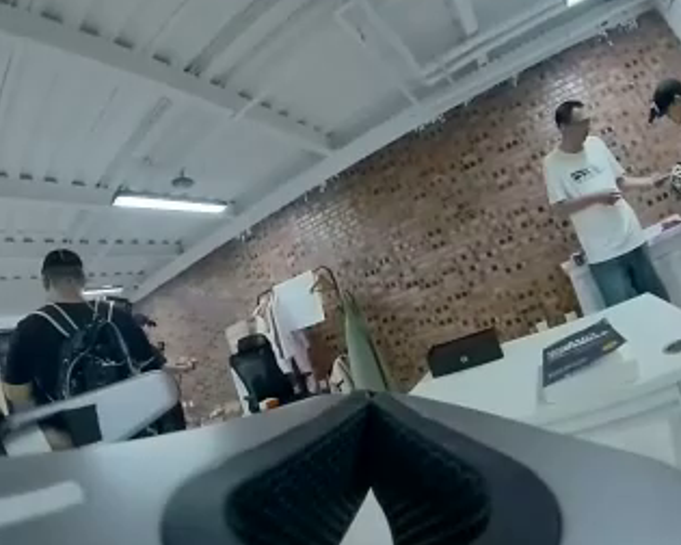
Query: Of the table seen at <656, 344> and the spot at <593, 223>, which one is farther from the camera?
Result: The spot at <593, 223>
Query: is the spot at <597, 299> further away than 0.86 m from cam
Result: Yep
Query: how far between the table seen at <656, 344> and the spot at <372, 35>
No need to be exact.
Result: About 2.4 m
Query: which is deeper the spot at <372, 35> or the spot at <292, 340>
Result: The spot at <292, 340>
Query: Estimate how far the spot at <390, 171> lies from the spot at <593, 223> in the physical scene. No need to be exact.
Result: About 1.8 m
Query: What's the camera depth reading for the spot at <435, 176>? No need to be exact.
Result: About 2.7 m
